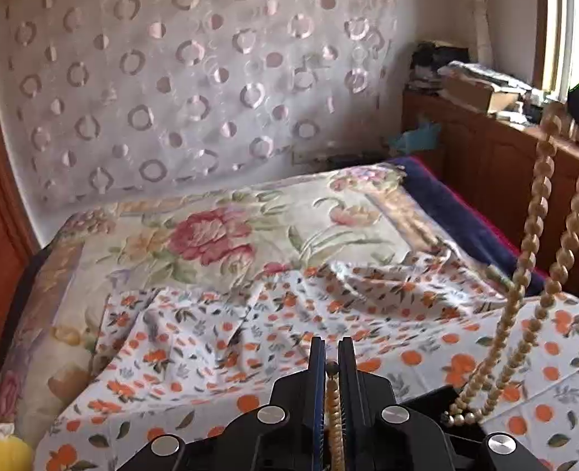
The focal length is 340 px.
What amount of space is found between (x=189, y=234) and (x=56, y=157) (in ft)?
4.231

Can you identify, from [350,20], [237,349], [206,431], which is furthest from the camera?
[350,20]

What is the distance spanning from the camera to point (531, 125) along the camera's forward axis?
129.3 cm

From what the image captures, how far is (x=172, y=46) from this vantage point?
155.5 cm

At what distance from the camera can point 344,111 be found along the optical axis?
1.963 metres

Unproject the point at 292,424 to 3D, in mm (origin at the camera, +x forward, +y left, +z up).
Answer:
(75, 0, -46)

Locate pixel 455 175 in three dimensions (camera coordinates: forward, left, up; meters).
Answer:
(1.712, -0.906, 0.348)

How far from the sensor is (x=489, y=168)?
1449 millimetres

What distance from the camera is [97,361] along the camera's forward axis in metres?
0.624

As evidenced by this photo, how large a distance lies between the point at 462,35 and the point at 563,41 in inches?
26.57

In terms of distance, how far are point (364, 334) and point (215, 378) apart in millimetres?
292

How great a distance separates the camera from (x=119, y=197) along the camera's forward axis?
6.152ft

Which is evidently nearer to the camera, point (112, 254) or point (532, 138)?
point (112, 254)

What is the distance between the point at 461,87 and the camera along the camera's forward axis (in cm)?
152.7

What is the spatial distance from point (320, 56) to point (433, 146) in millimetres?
826

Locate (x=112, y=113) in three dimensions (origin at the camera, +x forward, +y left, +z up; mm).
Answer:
(1636, 998, 683)

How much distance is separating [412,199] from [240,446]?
3.930 ft

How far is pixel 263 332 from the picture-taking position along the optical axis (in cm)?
68.0

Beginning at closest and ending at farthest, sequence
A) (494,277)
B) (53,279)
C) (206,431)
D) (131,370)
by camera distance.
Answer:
1. (206,431)
2. (131,370)
3. (494,277)
4. (53,279)

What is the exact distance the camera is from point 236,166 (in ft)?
6.580

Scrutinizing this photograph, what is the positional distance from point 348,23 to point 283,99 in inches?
23.59

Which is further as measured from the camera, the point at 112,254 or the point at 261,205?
the point at 261,205

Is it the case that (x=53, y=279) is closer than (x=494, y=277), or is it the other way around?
(x=494, y=277)
